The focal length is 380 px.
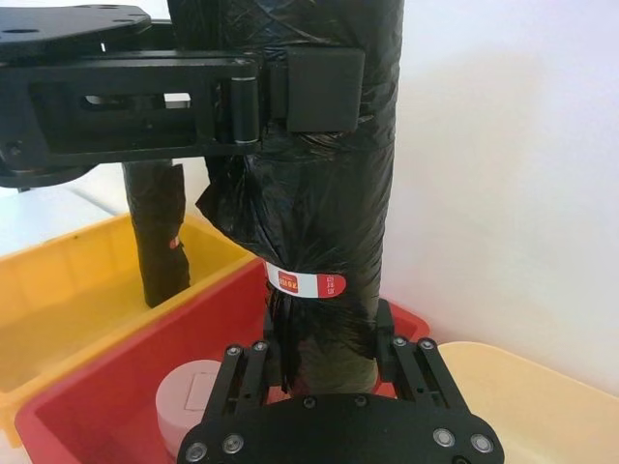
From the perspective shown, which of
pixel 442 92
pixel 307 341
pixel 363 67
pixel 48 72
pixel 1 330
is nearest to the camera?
pixel 48 72

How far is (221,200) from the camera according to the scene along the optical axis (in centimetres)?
13.4

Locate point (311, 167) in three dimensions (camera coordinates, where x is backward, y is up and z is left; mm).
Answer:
(-110, 19, 0)

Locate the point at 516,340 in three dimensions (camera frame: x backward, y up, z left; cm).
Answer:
(-29.8, -8.6, -16.3)

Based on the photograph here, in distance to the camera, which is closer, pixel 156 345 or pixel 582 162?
pixel 582 162

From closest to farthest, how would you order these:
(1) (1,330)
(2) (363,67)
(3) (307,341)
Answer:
1. (2) (363,67)
2. (3) (307,341)
3. (1) (1,330)

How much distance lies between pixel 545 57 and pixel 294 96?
202 millimetres

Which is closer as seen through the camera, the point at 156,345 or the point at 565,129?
the point at 565,129

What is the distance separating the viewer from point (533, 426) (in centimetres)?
28.9

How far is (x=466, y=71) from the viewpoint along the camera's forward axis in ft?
0.823

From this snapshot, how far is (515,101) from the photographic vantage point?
0.239 m

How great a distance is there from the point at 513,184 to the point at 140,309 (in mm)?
366

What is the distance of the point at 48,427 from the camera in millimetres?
236

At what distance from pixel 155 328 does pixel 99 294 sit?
6.41 inches

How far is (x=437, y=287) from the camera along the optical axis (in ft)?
1.074

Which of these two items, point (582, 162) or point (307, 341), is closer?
point (307, 341)

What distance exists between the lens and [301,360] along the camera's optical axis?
15.3cm

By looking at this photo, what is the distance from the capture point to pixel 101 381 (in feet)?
0.860

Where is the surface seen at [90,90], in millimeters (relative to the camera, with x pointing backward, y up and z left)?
(-77, 29, 45)

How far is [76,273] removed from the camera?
40.0 cm

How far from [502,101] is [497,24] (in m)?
0.046

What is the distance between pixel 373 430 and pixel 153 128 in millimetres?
95

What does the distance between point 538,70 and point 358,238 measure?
0.607 feet
